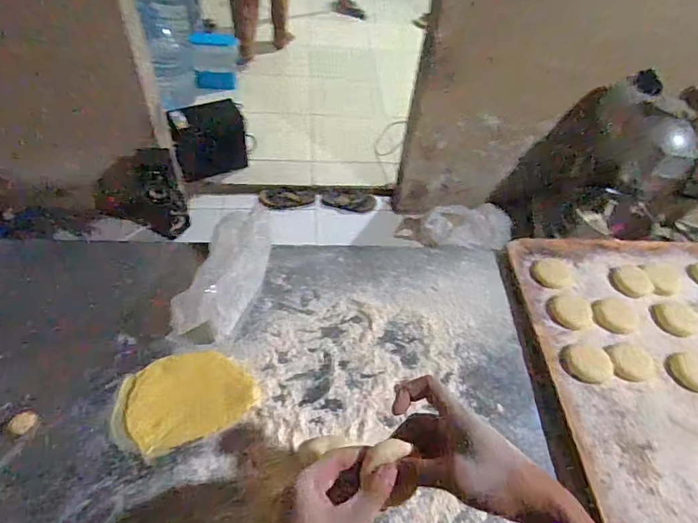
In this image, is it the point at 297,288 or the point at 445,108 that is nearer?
the point at 297,288

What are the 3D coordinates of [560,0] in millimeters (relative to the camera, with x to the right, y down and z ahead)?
(741, -914, 1604)

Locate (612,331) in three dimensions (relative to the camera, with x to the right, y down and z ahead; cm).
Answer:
(35.7, 9.4, 62.8)

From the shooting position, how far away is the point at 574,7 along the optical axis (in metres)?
1.598

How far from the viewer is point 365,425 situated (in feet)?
1.797

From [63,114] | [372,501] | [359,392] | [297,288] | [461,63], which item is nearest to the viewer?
[372,501]

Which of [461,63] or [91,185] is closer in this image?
[91,185]

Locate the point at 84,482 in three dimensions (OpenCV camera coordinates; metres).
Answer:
(-0.270, 0.226, 0.484)

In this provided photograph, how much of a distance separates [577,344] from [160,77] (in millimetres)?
2588

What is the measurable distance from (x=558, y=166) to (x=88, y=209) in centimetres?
174.1

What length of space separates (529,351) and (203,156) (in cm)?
177.7

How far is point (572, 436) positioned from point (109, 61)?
160.8 cm

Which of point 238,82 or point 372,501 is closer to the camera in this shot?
point 372,501

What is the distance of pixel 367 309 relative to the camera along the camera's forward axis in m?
0.649

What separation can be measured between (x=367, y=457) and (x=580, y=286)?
0.449 m

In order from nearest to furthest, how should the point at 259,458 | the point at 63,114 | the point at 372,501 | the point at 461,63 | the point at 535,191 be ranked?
the point at 372,501, the point at 259,458, the point at 63,114, the point at 461,63, the point at 535,191

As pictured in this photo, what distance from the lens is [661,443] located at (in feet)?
1.757

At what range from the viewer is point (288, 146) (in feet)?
7.332

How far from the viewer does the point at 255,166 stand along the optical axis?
86.58 inches

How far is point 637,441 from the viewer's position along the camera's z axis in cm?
53.5

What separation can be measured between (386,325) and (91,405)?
1.200ft

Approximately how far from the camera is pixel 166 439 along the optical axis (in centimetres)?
52.1

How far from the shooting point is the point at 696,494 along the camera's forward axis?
1.660ft
